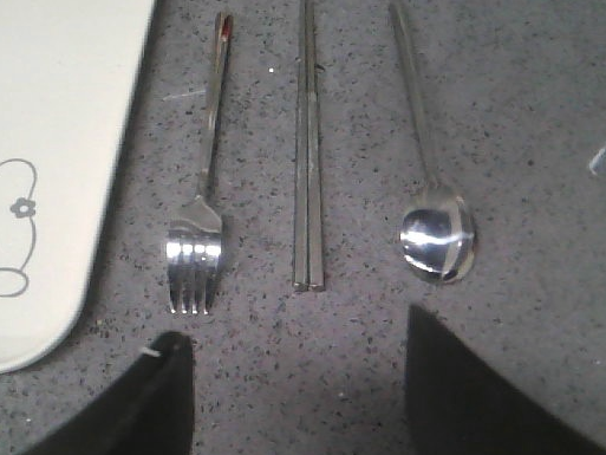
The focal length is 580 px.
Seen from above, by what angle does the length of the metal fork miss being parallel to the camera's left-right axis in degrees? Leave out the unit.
89
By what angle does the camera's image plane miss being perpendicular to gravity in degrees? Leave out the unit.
27
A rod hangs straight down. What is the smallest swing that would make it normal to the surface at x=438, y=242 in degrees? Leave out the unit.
1
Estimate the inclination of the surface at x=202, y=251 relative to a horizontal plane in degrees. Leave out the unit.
14
